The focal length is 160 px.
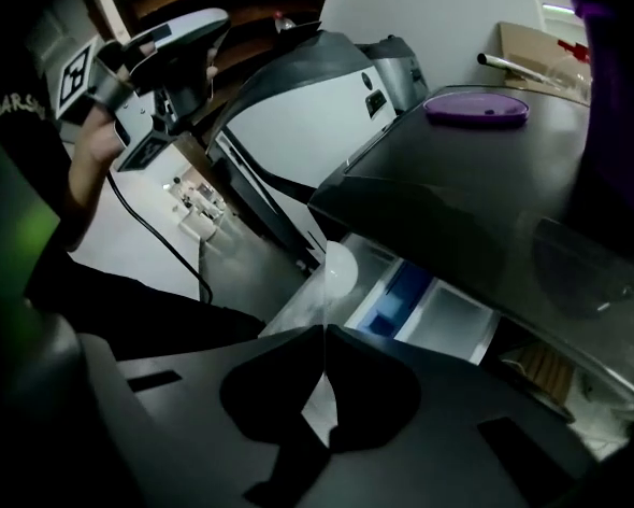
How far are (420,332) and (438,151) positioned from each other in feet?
0.553

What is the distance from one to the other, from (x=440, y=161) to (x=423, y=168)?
1.8 cm

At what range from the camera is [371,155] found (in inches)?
6.65

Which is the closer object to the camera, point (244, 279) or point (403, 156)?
point (403, 156)

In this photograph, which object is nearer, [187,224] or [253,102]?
[253,102]

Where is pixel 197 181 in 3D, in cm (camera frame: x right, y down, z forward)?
(-227.5, -133.7, 254.6)

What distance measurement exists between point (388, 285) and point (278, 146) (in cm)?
38.1

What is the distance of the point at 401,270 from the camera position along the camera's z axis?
13.6 centimetres

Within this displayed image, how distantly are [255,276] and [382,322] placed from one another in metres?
1.567

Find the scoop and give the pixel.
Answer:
(340, 268)

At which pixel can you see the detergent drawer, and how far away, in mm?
(435, 311), 112 mm

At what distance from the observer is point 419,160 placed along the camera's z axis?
125 millimetres

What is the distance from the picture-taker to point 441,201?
3.71 inches

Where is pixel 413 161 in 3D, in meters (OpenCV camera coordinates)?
(0.092, -0.089, 0.129)

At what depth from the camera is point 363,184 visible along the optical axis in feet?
0.478

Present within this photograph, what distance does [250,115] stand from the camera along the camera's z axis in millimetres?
286

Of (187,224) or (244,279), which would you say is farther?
(187,224)

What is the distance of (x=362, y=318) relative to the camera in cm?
13.2

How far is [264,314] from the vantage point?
124.7 cm
